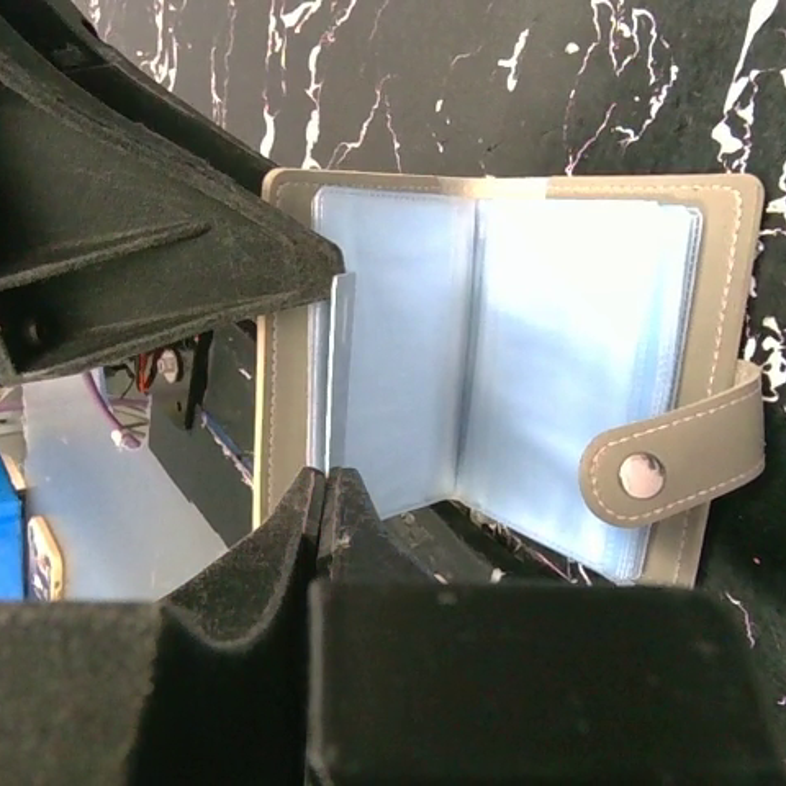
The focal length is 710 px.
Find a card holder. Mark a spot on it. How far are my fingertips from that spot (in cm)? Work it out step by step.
Where the fingertips would meet: pixel (325, 484), depth ~ 14.9 cm
Card holder: pixel (508, 364), depth ~ 20.8 cm
Ahead = object depth - fingertip depth = 20.8 - 14.9 = 5.9 cm
Right of the fingertips ~ 5.0 cm
Down from the fingertips ~ -2.8 cm
Straight-line distance = sqrt(ahead**2 + right**2 + down**2) = sqrt(5.9**2 + 5.0**2 + (-2.8)**2) = 8.2 cm
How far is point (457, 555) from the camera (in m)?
0.253
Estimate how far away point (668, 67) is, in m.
0.170
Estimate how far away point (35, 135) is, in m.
0.144
